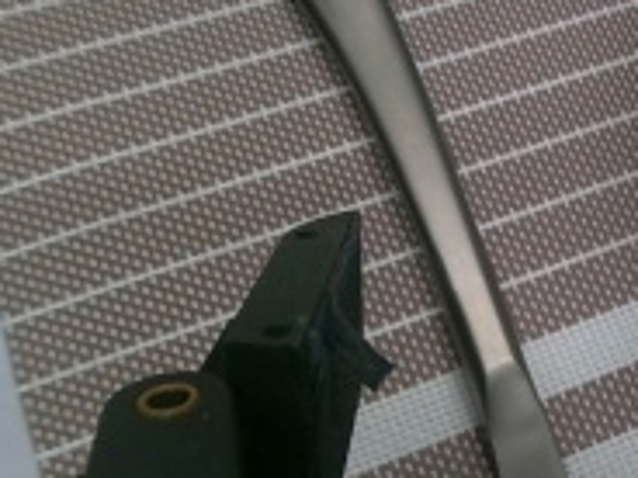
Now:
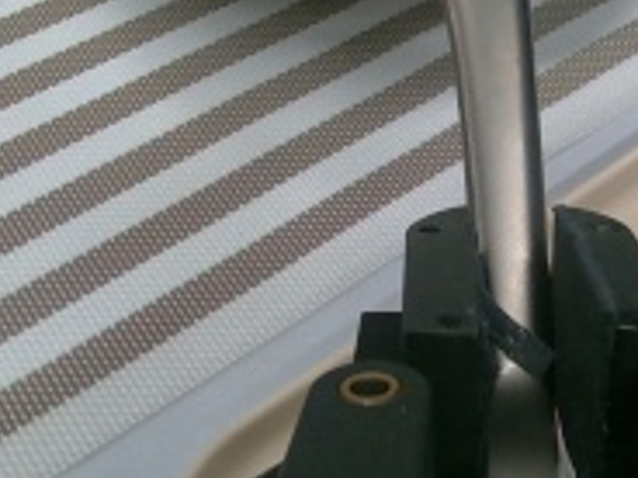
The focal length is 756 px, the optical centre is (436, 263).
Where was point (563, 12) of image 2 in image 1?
out of view
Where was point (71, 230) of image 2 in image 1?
out of view
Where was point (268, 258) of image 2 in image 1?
out of view
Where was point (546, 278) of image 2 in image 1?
on the gripper
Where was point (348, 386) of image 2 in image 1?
on the gripper
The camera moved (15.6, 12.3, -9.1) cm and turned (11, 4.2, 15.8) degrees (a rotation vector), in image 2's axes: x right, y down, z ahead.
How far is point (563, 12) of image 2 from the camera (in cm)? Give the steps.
Match in image 1: out of view, so can't triangulate
Depth by eye ≈ 24.7 cm
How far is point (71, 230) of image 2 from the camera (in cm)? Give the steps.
Match in image 1: out of view, so can't triangulate
Depth by eye ≈ 19.7 cm
